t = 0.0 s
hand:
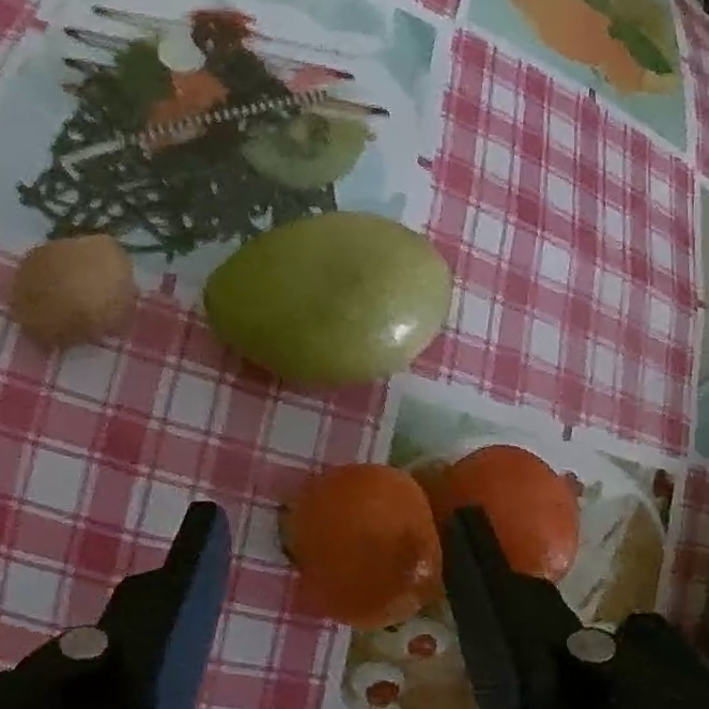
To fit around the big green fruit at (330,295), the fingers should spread 1.4 inches.
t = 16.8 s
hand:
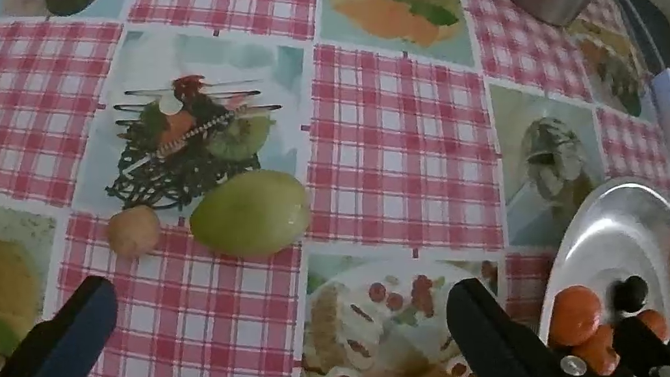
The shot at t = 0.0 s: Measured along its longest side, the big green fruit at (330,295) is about 2.1 inches.
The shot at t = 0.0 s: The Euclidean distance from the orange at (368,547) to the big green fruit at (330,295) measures 2.0 inches.
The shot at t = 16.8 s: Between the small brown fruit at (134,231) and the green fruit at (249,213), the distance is 2.1 inches.
